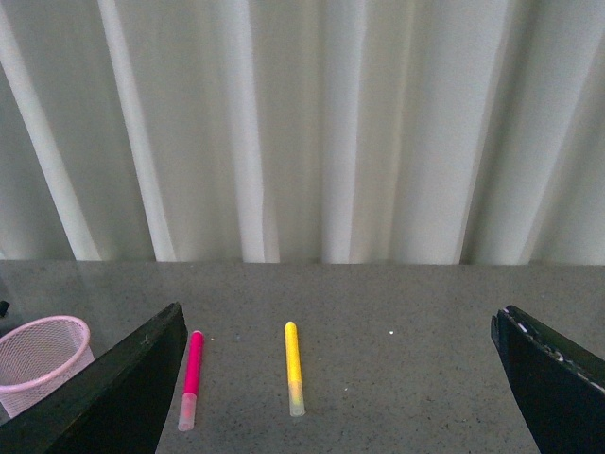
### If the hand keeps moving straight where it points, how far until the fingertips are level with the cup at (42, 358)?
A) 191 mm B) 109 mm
A)

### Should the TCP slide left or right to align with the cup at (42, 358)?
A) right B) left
B)

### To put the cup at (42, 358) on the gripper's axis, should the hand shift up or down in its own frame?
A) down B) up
A)

